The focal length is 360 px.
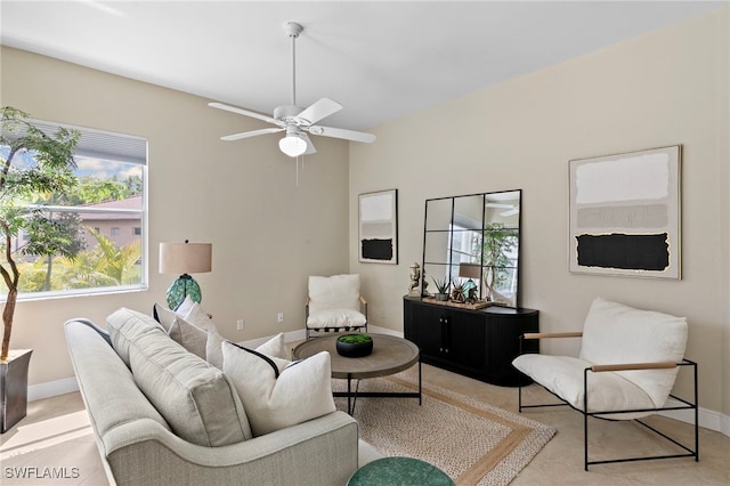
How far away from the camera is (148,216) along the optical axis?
3.69m

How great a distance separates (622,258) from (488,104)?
2.00 metres

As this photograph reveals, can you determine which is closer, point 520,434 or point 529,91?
point 520,434

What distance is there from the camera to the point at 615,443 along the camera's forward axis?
2441 mm

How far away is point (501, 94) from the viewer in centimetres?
378

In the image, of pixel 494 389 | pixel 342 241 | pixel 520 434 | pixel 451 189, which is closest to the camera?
pixel 520 434

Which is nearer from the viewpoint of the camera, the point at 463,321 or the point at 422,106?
the point at 463,321

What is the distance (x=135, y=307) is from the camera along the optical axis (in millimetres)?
3631

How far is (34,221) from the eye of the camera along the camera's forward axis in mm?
2691

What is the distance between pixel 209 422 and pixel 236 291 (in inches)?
130

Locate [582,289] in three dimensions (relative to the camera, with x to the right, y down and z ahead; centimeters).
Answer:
(193, 41, 324)

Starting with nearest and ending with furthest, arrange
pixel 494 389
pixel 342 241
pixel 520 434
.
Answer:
1. pixel 520 434
2. pixel 494 389
3. pixel 342 241

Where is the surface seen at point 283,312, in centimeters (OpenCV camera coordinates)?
(-107, 91, 478)

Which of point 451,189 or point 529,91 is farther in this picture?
point 451,189

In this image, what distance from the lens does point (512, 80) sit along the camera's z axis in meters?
3.68

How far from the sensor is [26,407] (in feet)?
9.37

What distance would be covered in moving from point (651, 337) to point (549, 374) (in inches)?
27.7

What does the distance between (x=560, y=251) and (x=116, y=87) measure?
4492 millimetres

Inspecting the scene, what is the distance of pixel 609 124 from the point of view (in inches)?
121

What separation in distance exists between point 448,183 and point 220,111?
278 cm

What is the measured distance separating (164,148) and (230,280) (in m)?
1.58

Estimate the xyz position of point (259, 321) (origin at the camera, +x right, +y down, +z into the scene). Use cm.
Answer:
(-132, 97, 454)

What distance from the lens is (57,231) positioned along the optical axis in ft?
9.23
